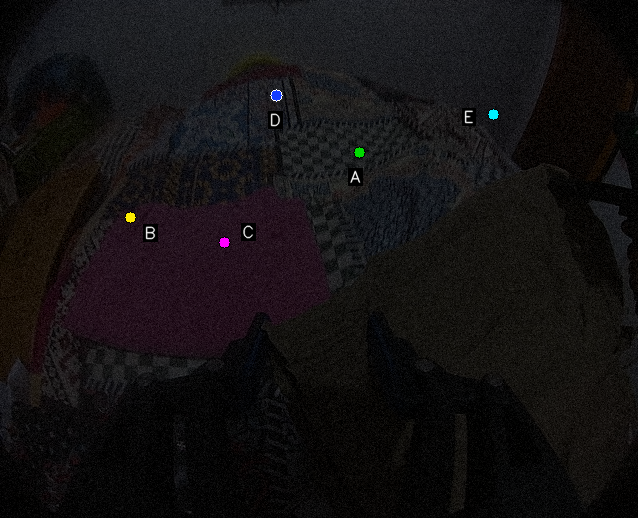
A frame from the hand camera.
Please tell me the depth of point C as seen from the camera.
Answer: Around 21.1 centimetres
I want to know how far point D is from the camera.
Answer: Around 37.0 centimetres
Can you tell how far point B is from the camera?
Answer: Around 21.5 centimetres
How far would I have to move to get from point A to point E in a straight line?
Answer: Around 194.6 centimetres
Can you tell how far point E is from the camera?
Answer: Around 134.6 centimetres
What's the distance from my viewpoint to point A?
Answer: Around 34.4 centimetres
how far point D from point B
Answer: Around 32.4 centimetres
